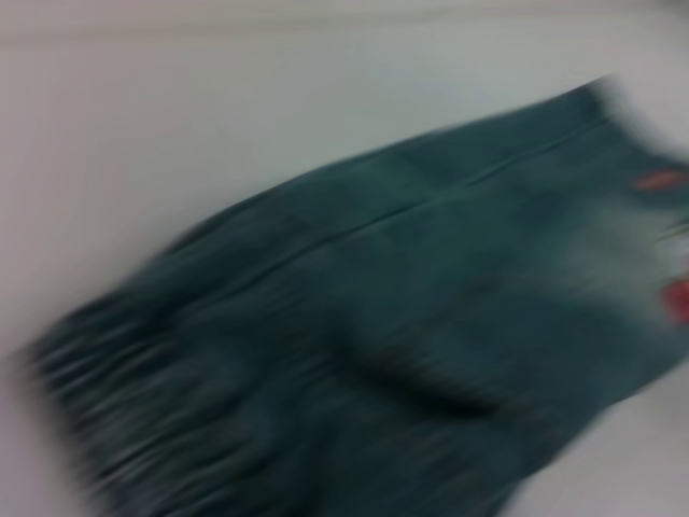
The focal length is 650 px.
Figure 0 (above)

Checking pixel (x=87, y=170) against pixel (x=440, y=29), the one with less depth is pixel (x=87, y=170).
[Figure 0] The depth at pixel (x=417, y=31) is 47.6 centimeters.
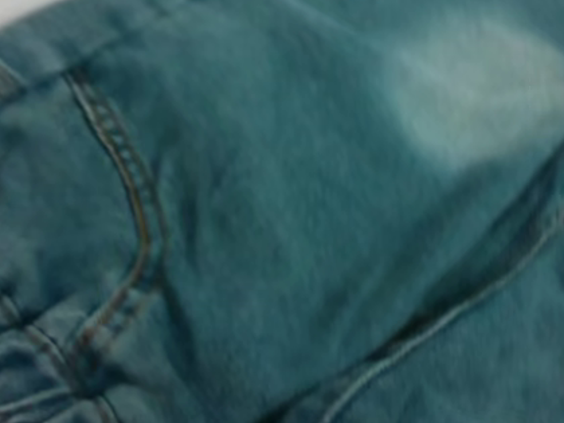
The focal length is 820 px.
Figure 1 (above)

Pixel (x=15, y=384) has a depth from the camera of 21.1 centimeters.
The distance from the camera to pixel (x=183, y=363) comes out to 23.8 centimeters.
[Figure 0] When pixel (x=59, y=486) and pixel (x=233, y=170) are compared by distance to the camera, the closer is pixel (x=59, y=486).
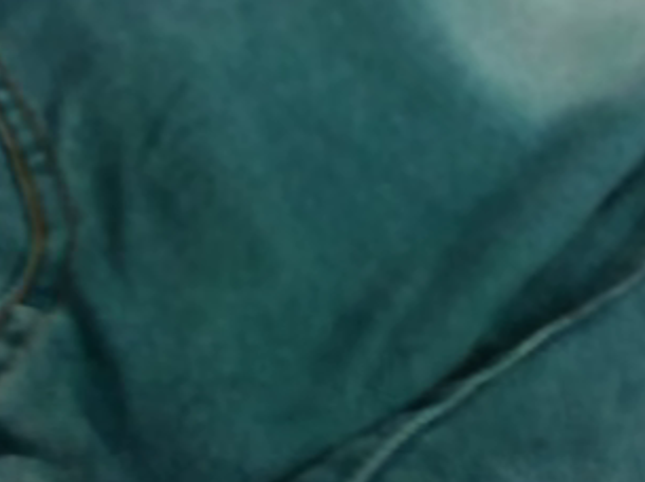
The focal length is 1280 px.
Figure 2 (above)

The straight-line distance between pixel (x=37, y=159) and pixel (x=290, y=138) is 6.5 centimeters.
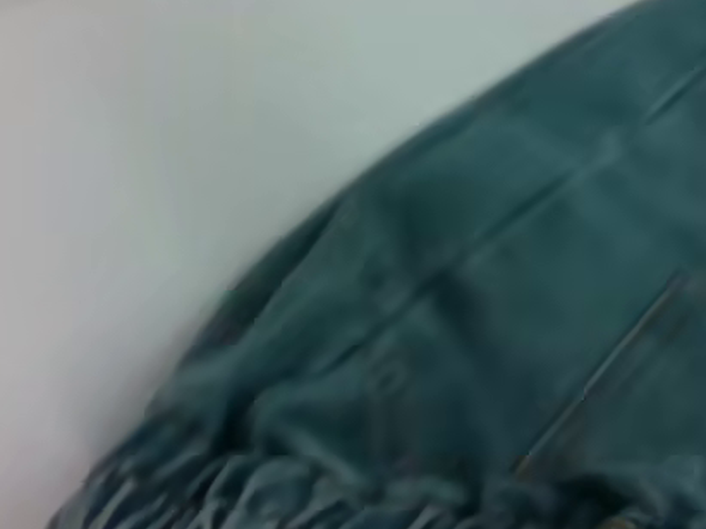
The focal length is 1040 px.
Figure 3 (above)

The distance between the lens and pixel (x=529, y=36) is 40.5 centimeters.
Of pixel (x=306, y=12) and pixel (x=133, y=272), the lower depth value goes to pixel (x=133, y=272).
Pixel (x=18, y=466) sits 27.8 centimeters from the camera.
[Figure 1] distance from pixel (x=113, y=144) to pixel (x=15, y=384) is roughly 9.1 centimeters
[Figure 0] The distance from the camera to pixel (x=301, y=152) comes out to 35.3 centimeters.
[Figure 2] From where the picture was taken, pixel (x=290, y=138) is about 29.8 centimeters away.
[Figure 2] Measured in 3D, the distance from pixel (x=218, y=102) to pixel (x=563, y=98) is 10.9 centimeters.
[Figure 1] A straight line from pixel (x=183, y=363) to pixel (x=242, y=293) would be 3.5 centimeters long.
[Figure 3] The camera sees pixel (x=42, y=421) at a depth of 28.6 centimeters.
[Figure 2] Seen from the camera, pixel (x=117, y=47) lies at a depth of 28.3 centimeters.
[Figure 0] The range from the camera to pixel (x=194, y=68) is 36.7 centimeters.
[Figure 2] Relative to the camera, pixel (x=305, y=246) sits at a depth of 28.2 centimeters.
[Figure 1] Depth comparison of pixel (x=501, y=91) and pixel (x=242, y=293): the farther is pixel (x=501, y=91).
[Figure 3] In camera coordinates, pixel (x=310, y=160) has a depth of 35.1 centimeters.
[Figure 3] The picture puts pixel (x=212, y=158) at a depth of 34.5 centimeters.
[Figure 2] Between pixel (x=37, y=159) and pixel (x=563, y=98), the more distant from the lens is pixel (x=563, y=98).
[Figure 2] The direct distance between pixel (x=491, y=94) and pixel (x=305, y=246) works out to 8.7 centimeters.
